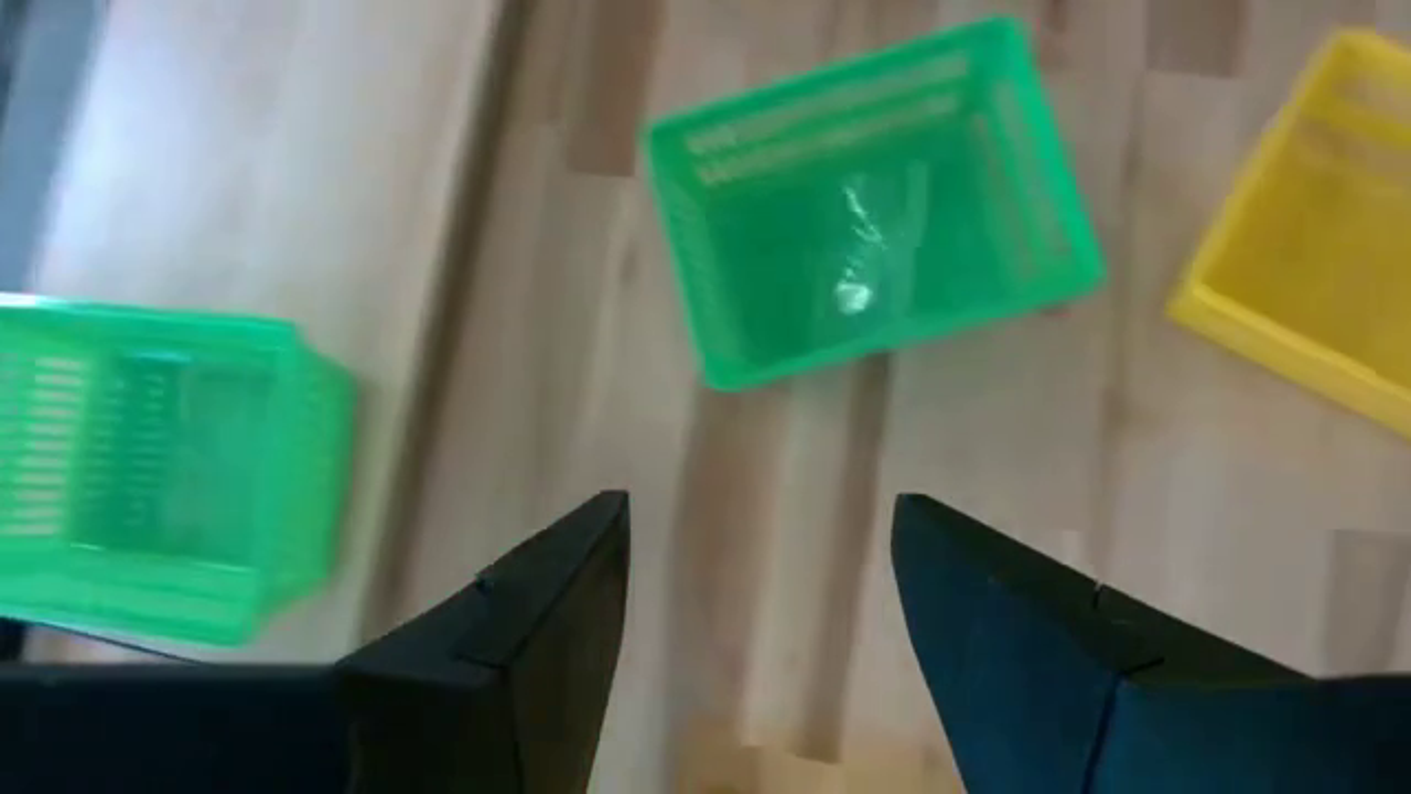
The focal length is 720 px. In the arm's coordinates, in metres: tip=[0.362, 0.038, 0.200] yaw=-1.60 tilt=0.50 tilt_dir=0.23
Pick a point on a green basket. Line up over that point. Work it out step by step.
Green basket: at (869, 201)
Where the gripper would land: (803, 511)
Gap right in the image ≈ 0.033 m
Gap up in the image ≈ 0.139 m
Image right, in the arm's axes = (cos(yaw), sin(yaw)) = (cos(-1.60), sin(-1.60)) = (-0.029, -1.000)
Image up, in the arm's axes = (-sin(yaw), cos(yaw)) = (1.000, -0.029)
Move = gap right × image right + gap up × image up = 0.033 × (-0.029, -1.000) + 0.139 × (1.000, -0.029) = (0.138, -0.037) m
Target = tip + move = (0.362, 0.038) + (0.138, -0.037) = (0.500, 0.001) m
Length of the move = √(0.138² + (-0.037)²) = 0.143 m
Lined up already (within 0.02 m)? 0.143 ≥ 0.02, so no
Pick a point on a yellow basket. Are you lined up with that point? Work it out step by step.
Yellow basket: at (1295, 290)
Where the gripper would land: (803, 511)
Gap right in the image ≈ 0.207 m
Gap up in the image ≈ 0.091 m
Image right, in the arm's axes = (cos(yaw), sin(yaw)) = (cos(-1.60), sin(-1.60)) = (-0.029, -1.000)
Image up, in the arm's axes = (-sin(yaw), cos(yaw)) = (1.000, -0.029)
Move = gap right × image right + gap up × image up = 0.207 × (-0.029, -1.000) + 0.091 × (1.000, -0.029) = (0.085, -0.210) m
Target = tip + move = (0.362, 0.038) + (0.085, -0.210) = (0.447, -0.172) m
Length of the move = √(0.085² + (-0.210)²) = 0.227 m
Lined up (within 0.02 m)? 0.227 ≥ 0.02, so no
